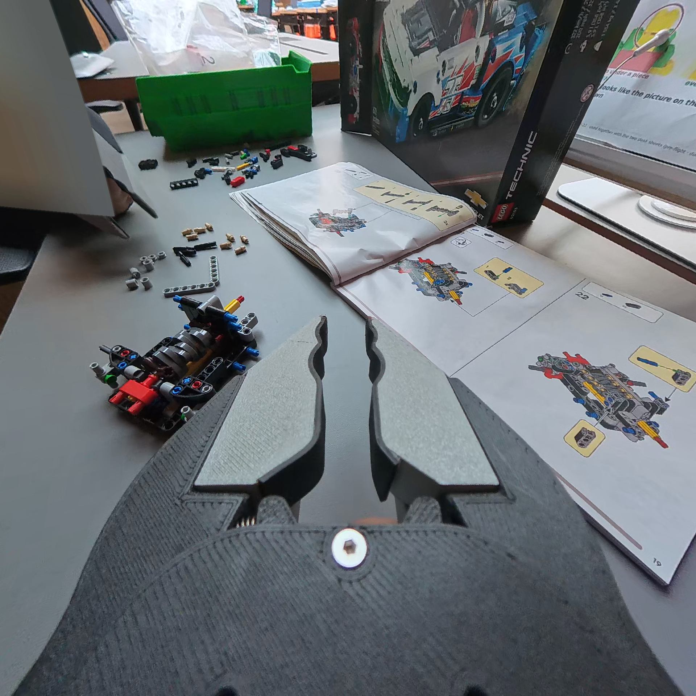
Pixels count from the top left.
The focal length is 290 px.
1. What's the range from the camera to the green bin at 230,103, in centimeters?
roughly 50.1 cm
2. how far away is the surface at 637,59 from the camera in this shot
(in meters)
roughly 0.267 m
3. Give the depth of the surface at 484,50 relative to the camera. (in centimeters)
roughly 28.0 cm
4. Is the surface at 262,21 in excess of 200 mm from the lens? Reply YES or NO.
YES
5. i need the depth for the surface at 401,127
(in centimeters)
roughly 45.6 cm
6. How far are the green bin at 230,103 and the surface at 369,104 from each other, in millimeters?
roughly 244 mm
